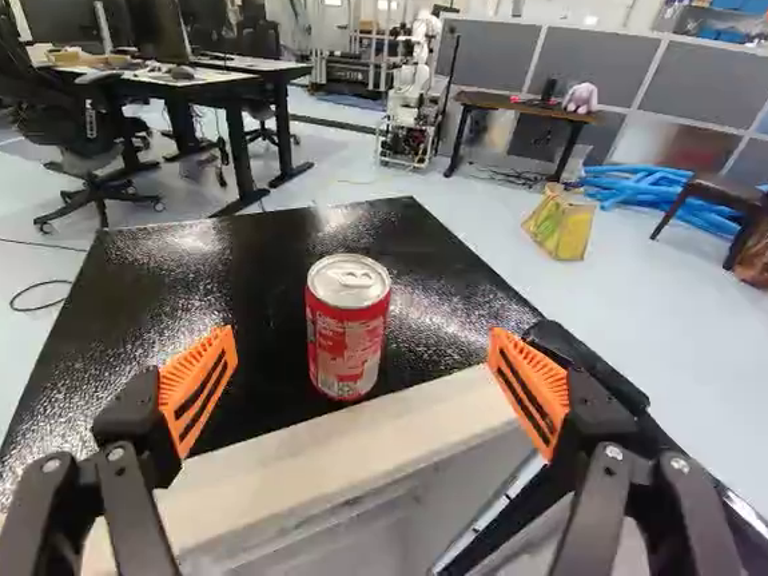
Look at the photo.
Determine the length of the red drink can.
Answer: Approximately 114 mm
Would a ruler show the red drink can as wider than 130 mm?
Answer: No
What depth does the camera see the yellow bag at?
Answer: Approximately 1878 mm
